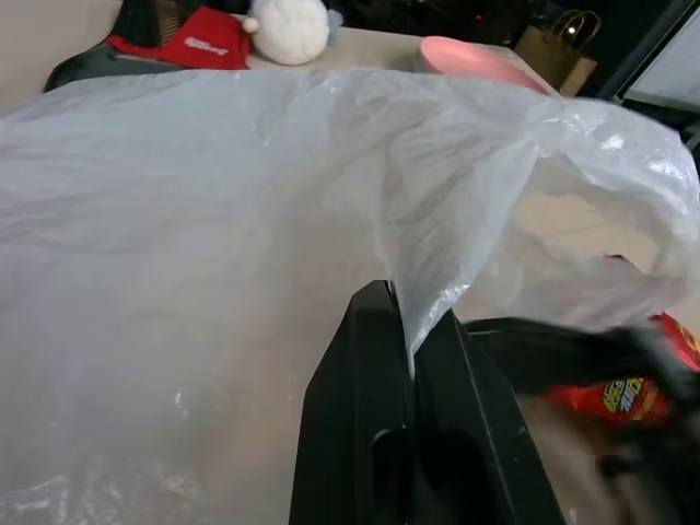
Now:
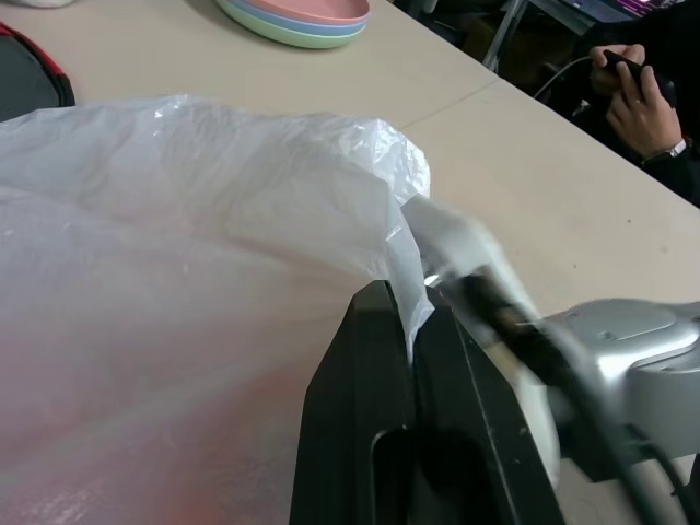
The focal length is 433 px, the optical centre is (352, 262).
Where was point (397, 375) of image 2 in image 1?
on the gripper
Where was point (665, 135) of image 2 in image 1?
out of view
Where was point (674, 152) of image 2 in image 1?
out of view
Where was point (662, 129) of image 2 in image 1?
out of view
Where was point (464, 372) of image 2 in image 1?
on the gripper
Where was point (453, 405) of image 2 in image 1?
on the gripper
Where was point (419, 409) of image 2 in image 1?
on the gripper
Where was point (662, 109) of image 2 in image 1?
out of view
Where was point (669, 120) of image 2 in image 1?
out of view
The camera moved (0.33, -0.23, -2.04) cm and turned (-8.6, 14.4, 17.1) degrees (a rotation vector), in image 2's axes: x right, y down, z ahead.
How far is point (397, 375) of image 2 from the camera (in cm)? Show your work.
Same point in image 1: it moves with the camera, so can't triangulate
Depth by eye ≈ 6.2 cm
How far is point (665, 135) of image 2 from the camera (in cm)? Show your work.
Same point in image 1: out of view, so can't triangulate
Depth by eye ≈ 75.6 cm
